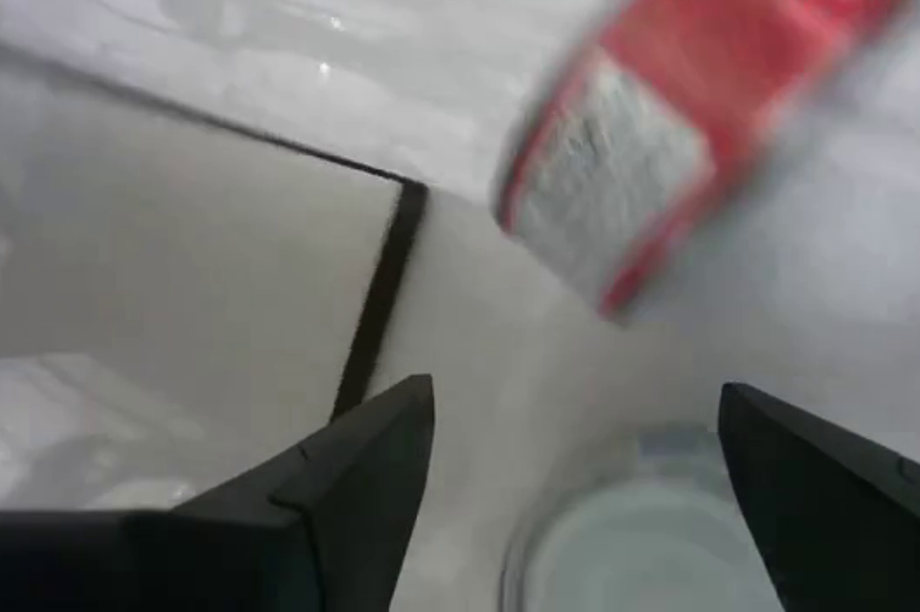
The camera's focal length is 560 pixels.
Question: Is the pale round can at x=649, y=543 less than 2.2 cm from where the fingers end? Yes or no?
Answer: No

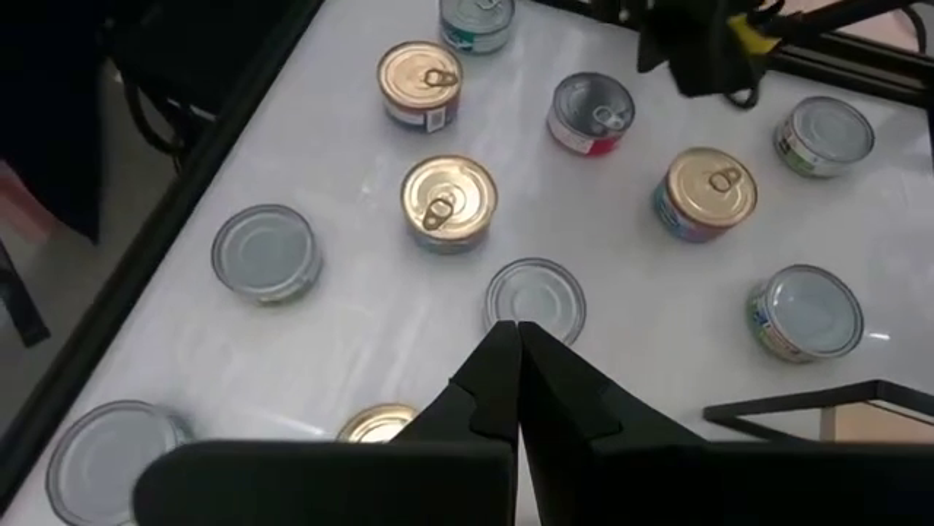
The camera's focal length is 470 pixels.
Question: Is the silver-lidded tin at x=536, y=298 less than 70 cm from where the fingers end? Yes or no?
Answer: Yes

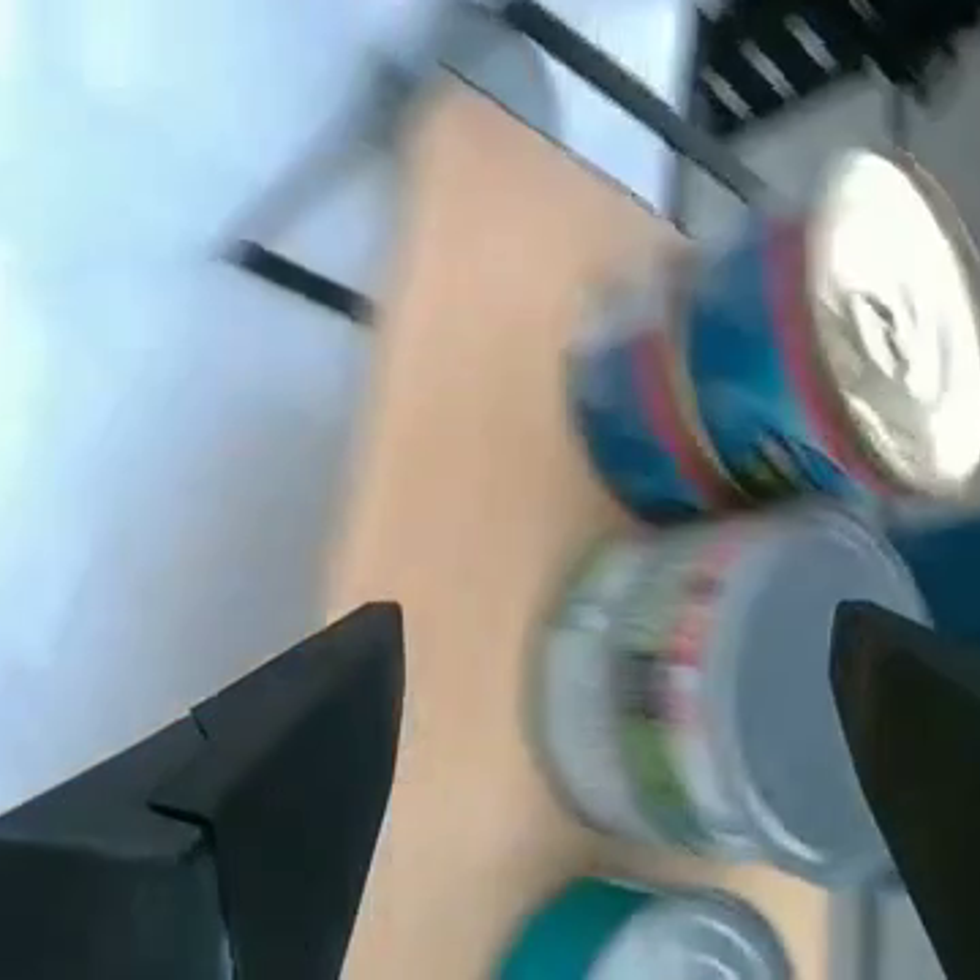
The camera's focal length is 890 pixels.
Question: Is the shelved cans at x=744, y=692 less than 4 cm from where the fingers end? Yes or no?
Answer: No

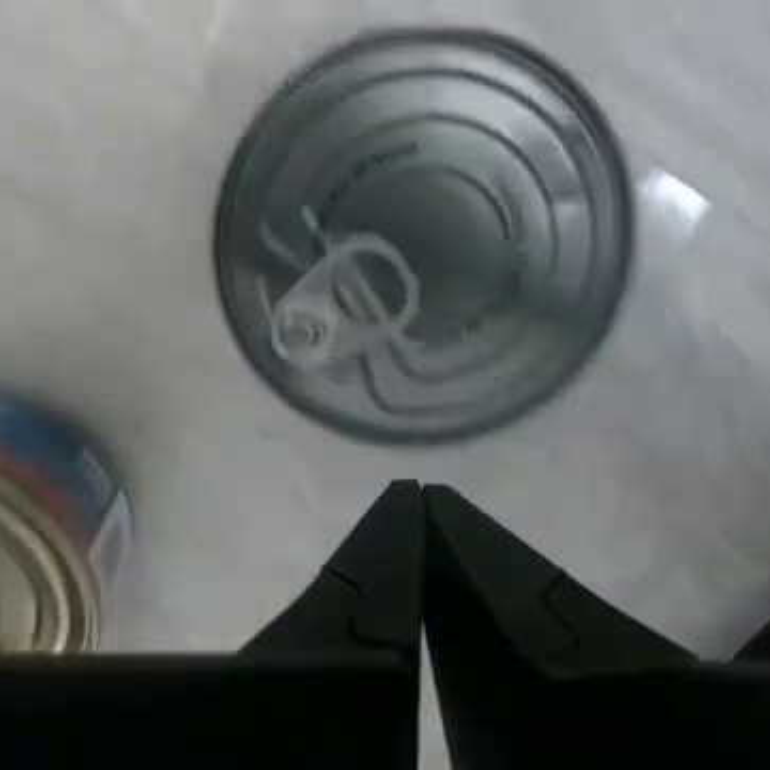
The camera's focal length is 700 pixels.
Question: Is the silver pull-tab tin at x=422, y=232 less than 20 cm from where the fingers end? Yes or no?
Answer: Yes

